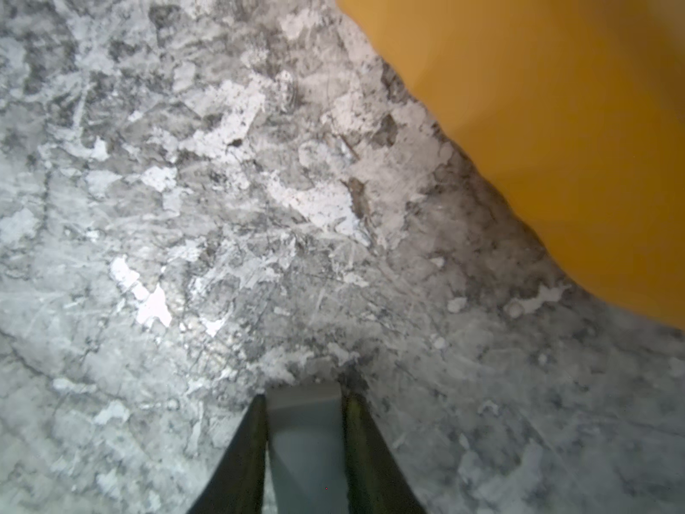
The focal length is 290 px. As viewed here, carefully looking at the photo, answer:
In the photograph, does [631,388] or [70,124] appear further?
[631,388]

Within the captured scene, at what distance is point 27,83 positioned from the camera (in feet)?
0.261

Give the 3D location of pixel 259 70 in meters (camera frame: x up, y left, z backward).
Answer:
(0.055, 0.027, -0.087)

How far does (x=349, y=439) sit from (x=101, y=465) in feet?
0.289

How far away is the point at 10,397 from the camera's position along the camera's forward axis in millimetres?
87

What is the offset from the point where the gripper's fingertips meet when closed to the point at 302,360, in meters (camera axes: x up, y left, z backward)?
(0.016, 0.002, 0.000)

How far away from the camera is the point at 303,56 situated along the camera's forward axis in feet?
0.290

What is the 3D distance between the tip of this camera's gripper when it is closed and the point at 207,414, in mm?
35

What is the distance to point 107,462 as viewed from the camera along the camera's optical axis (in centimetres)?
9.2

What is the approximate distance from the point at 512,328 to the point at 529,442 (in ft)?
0.122

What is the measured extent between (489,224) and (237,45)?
0.096 meters

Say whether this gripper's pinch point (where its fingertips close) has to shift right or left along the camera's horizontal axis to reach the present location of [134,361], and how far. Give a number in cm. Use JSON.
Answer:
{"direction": "left", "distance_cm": 5.9}

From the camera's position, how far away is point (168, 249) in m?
0.089

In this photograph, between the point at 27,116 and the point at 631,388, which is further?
the point at 631,388

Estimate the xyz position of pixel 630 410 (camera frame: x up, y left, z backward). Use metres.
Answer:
(-0.047, -0.094, -0.109)

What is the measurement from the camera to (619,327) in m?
0.106

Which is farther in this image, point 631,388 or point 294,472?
point 631,388

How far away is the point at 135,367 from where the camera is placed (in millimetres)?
90

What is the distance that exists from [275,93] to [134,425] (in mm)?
114

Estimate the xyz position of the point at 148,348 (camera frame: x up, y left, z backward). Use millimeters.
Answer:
(-29, 66, -90)

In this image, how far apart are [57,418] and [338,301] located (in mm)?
104

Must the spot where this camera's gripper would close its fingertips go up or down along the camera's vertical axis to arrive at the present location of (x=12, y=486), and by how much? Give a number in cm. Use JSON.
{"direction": "down", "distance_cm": 2.7}

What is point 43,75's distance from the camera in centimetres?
8.0

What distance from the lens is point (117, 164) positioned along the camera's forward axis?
85 mm

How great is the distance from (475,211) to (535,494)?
0.092 metres
